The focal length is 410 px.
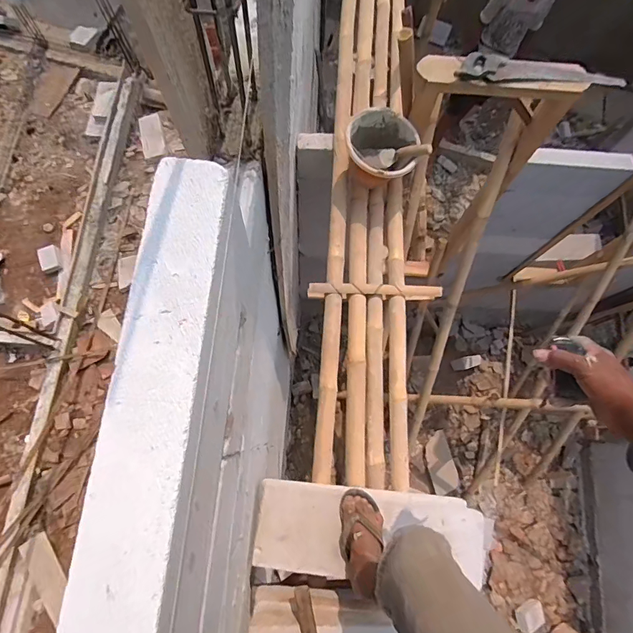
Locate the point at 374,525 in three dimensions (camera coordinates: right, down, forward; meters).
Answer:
(0.153, 0.555, 1.086)

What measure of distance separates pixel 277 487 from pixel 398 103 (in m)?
1.568

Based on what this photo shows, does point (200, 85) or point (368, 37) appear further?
point (368, 37)

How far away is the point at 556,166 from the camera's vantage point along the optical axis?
2031 mm

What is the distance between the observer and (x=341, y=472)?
134.6cm

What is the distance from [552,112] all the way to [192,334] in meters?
1.707

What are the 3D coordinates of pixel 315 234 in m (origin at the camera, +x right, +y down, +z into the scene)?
(-0.007, -0.550, 2.752)

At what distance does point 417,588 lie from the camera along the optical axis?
1.947ft

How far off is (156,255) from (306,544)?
39.14 inches

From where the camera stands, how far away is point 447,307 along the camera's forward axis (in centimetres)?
218.8

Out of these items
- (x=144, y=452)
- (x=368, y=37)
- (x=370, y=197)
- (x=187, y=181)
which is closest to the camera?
(x=144, y=452)

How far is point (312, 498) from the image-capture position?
1.139 m

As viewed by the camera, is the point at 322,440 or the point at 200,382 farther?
the point at 322,440

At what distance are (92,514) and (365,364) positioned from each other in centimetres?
114.6

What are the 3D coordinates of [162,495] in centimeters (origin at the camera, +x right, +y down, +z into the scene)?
(-12.4, 14.4, 33.1)

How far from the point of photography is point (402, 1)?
74.55 inches

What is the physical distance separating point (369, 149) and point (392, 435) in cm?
106.3

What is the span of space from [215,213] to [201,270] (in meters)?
0.060

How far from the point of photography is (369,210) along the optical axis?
1592 mm

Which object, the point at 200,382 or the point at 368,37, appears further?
the point at 368,37

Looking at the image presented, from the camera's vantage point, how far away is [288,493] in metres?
1.130

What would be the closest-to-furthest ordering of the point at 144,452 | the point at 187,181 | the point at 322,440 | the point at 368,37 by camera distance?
1. the point at 144,452
2. the point at 187,181
3. the point at 322,440
4. the point at 368,37

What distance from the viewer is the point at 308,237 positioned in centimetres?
275.2
